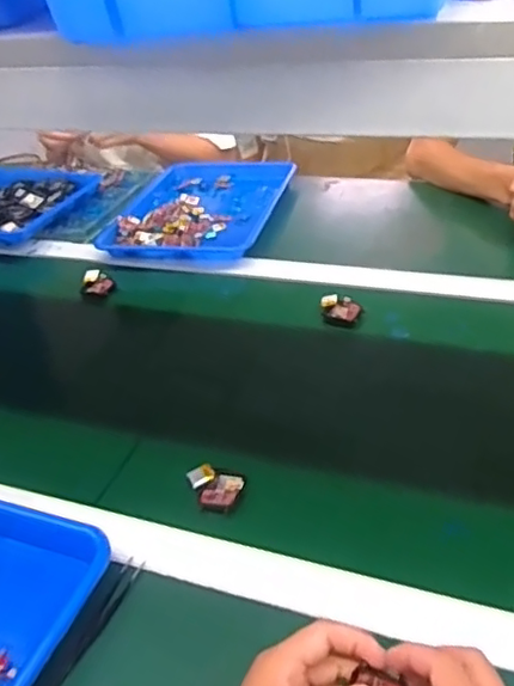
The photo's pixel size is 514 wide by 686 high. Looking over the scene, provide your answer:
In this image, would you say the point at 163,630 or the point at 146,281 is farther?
the point at 146,281

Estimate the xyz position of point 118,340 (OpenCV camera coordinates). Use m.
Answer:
(-0.375, -0.021, 1.912)

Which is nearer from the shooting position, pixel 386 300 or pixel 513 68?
pixel 513 68

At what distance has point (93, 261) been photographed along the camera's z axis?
1005mm

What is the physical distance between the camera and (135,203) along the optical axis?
1.122 metres

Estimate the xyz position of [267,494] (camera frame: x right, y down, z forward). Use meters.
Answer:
(0.010, 0.128, 0.624)

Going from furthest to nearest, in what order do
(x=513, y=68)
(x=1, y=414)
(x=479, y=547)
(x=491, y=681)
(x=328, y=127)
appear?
(x=1, y=414), (x=479, y=547), (x=491, y=681), (x=328, y=127), (x=513, y=68)

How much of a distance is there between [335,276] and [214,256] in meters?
0.172

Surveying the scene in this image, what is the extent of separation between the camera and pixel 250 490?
626 millimetres

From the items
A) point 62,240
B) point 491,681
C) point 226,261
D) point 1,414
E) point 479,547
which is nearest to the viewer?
point 491,681

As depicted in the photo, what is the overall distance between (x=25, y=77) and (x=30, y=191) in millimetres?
813

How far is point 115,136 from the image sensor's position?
4.213 feet

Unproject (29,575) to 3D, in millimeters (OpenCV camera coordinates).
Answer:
(-177, 176, 575)

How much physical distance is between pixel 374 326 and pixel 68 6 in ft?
1.822

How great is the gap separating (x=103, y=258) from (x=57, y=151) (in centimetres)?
43.0

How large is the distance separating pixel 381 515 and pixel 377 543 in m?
0.023

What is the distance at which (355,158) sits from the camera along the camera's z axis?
8.035ft

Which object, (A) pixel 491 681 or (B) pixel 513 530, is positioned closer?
(A) pixel 491 681

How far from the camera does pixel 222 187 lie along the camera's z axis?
3.739 feet

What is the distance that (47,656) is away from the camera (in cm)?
51.4

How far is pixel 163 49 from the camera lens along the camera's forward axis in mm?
330

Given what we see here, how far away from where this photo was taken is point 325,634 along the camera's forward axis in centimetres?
44.5

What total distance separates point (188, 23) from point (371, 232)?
0.769 metres
